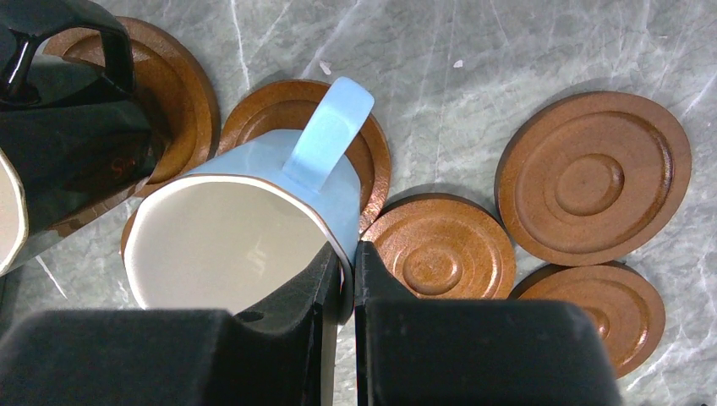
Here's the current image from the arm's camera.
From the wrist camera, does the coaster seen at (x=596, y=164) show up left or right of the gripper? Right
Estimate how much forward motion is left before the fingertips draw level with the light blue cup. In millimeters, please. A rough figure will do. 16 millimetres
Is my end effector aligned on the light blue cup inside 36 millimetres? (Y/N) N
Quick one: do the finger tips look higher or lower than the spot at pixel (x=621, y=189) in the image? Lower
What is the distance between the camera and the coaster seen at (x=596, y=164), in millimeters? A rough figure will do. 220 millimetres
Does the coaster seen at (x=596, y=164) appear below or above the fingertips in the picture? Above
